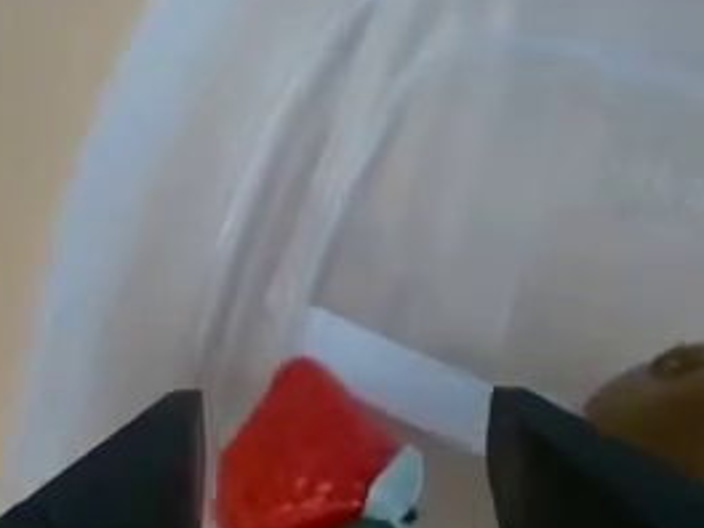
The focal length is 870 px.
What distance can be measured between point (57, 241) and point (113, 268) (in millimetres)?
13

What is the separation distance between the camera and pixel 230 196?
172 mm

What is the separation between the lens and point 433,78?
174mm

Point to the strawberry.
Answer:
[294, 457]

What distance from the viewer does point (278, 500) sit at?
124 mm

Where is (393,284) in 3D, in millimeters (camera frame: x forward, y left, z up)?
(168, -8, -4)

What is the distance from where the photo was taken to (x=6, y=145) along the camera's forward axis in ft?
0.577

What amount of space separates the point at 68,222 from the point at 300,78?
0.182ft

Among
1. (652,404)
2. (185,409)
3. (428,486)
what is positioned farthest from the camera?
(428,486)

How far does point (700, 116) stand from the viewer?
17.2 cm

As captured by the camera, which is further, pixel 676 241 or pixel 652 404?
pixel 676 241

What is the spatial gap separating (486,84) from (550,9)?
0.020 m

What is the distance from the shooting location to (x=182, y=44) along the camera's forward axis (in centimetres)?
17.8

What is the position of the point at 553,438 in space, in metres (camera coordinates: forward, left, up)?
(0.090, -0.020, -0.018)

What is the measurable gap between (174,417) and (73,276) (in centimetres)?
8.6

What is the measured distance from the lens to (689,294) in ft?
0.545

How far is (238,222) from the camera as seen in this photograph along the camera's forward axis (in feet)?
0.562

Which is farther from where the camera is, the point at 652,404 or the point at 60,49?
the point at 60,49
